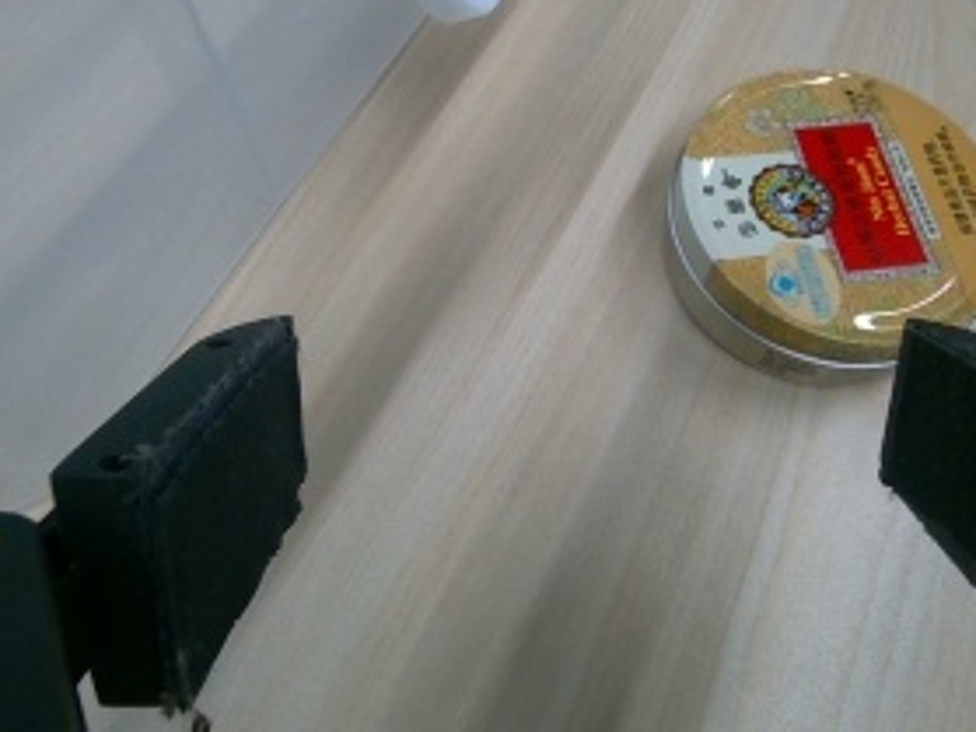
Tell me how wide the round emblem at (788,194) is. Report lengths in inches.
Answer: 0.6in
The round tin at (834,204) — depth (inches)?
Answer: 6.2in
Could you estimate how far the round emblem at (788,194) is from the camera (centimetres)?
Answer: 15.8cm
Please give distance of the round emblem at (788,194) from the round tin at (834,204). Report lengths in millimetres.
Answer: 10mm
